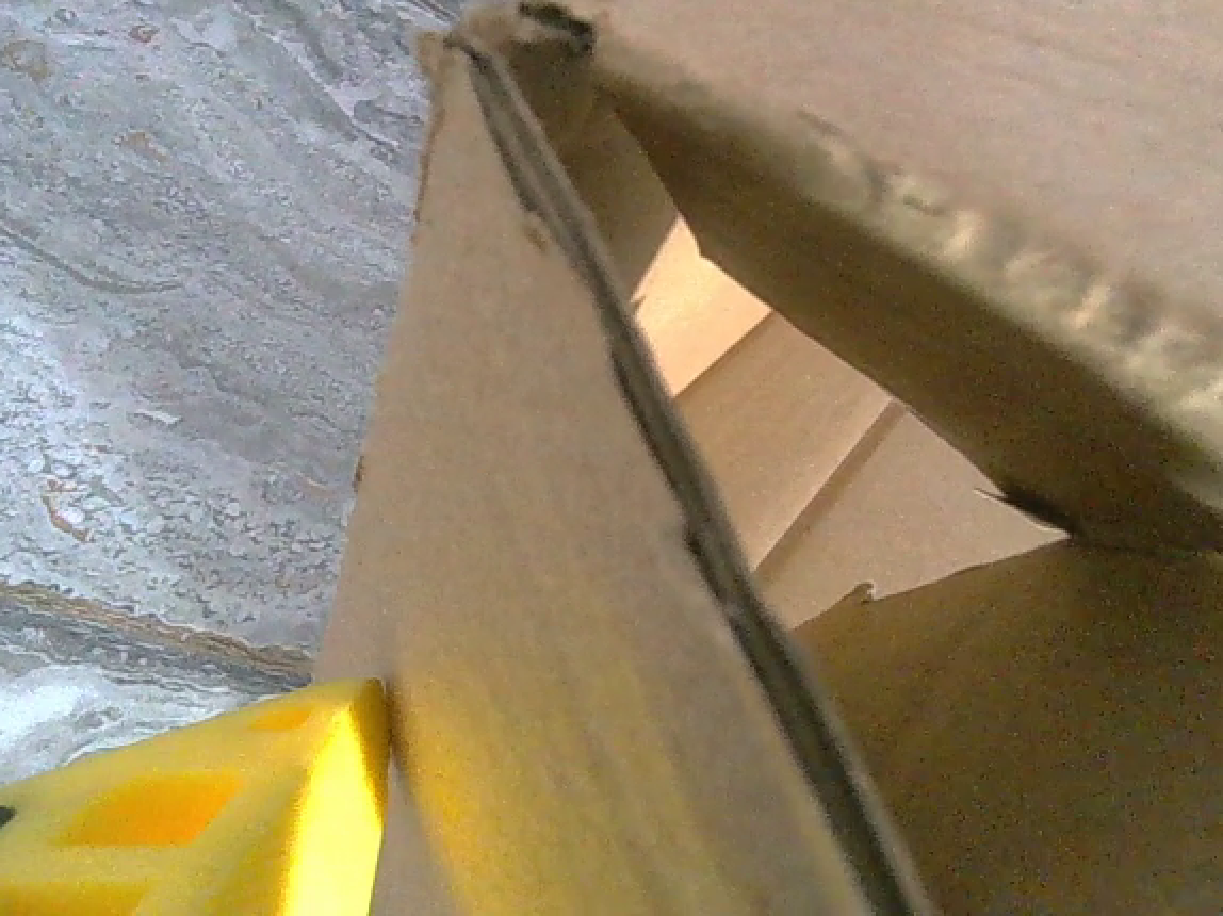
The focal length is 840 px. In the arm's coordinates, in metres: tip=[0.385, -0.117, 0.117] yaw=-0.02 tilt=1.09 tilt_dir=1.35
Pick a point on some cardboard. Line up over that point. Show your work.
Cardboard: pixel (955, 160)
Where the gripper would land: (432, 835)
Error right in the image ≈ 0.004 m
Error up in the image ≈ 0.023 m
Image right, in the arm's axes = (cos(yaw), sin(yaw)) = (cos(-0.02), sin(-0.02)) = (1.000, -0.020)
Image up, in the arm's axes = (-sin(yaw), cos(yaw)) = (0.020, 1.000)
Move = error right × image right + error up × image up = 0.004 × (1.000, -0.020) + 0.023 × (0.020, 1.000) = (0.004, 0.023) m
Goal = tip + move = (0.385, -0.117) + (0.004, 0.023) = (0.389, -0.094) m
Length of the move = √(0.004² + 0.023²) = 0.023 m
Already lined up (within 0.02 m)? 0.023 ≥ 0.02, so no
